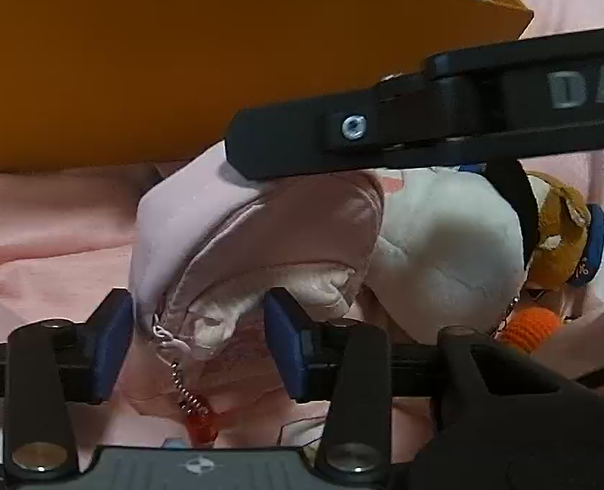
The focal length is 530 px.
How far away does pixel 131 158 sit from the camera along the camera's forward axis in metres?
0.249

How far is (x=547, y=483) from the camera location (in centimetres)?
5.9

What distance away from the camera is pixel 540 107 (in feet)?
0.311

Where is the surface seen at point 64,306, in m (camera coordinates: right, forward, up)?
(-0.094, 0.202, -0.027)

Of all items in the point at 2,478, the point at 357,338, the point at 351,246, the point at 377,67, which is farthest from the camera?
the point at 377,67

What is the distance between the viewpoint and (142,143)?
0.244m

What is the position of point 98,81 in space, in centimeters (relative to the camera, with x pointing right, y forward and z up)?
(-8.2, 20.0, 6.6)

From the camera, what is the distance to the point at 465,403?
7.7 centimetres

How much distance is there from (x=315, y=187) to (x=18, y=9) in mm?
122

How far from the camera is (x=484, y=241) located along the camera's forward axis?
22.5 cm

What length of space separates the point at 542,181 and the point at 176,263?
8.61 inches

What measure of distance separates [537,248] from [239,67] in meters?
0.177

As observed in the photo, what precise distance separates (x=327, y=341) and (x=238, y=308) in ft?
0.130

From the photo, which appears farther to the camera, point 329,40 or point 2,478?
point 329,40

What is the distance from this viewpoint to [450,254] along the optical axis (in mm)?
226

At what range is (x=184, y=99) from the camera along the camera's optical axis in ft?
0.753

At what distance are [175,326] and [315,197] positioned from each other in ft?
0.163

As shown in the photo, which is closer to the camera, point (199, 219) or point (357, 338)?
point (357, 338)

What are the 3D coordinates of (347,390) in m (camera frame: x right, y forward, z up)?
(0.008, 0.083, -0.023)

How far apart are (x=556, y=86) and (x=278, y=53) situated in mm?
157

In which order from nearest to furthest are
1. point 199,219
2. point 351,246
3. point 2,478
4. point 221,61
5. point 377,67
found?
point 2,478 → point 199,219 → point 351,246 → point 221,61 → point 377,67

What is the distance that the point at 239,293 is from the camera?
0.468 ft
